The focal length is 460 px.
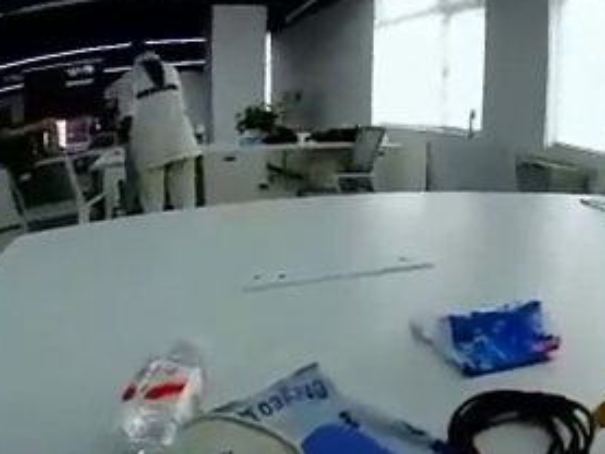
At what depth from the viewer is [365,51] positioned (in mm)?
4955

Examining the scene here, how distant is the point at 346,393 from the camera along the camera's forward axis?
33.1 centimetres

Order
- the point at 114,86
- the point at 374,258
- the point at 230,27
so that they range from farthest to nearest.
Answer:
the point at 230,27, the point at 114,86, the point at 374,258

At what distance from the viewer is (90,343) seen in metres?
0.444

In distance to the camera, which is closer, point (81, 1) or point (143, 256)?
point (143, 256)

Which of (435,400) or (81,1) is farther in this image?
(81,1)

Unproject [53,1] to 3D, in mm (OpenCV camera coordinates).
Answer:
(-2887, -2819, 4376)

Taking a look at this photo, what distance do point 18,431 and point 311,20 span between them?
664.2 centimetres

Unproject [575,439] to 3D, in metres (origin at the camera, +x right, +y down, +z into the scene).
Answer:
(0.191, 0.139, 0.253)

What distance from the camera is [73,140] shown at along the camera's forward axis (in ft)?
10.121

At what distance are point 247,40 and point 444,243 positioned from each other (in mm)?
5863

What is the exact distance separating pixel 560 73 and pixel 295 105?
177.40 inches

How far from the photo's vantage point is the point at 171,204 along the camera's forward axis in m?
2.966

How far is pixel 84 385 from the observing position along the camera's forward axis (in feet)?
1.198

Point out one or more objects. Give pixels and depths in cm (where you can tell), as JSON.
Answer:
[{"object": "clear plastic bottle", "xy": [151, 426]}, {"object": "coiled black cable", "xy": [520, 444]}, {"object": "small blue packet", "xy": [492, 337], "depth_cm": 41.8}, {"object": "long white strip", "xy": [337, 276], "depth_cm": 62.4}]

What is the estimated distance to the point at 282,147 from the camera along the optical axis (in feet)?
11.883

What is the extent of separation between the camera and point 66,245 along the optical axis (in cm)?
85.9

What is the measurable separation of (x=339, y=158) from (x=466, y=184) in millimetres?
1057
